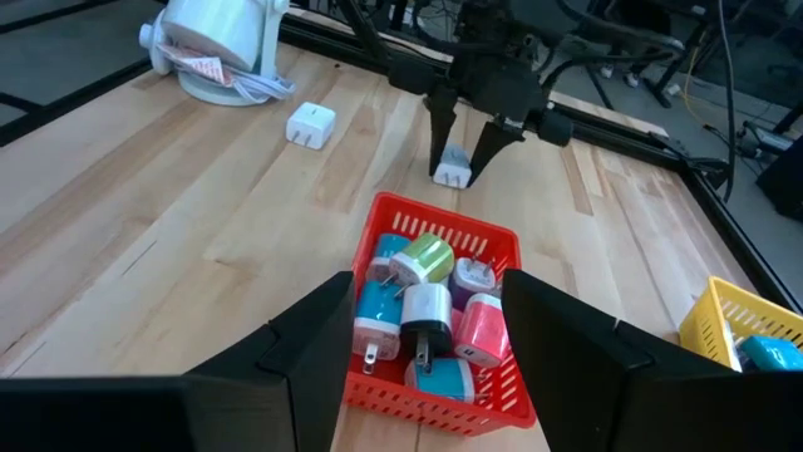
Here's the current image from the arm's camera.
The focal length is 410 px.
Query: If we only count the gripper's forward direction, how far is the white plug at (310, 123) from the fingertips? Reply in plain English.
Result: The approach-axis offset between the TCP and the white plug at (310, 123) is 33.1 centimetres.
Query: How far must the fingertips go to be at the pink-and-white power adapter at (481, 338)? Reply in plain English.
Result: The pink-and-white power adapter at (481, 338) sits 14.2 centimetres from the gripper's fingertips.
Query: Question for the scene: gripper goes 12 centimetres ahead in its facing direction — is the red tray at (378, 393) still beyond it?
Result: No.
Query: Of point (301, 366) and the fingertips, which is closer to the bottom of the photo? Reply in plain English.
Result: Point (301, 366) is closer to the bottom edge than the fingertips.
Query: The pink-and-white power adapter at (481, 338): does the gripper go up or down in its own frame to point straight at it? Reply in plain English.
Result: For pointing at the pink-and-white power adapter at (481, 338), the required vertical shift in the end effector's frame is down.
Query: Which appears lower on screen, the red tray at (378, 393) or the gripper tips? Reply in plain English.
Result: The red tray at (378, 393) is lower in the image.
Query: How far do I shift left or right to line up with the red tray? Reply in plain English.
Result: To line the gripper up with the red tray, it needs to move 2.2 centimetres to the left.
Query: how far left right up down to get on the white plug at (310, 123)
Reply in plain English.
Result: Lining the jaws up with the white plug at (310, 123) requires a translation of 10.3 centimetres to the left and 0.3 centimetres up.
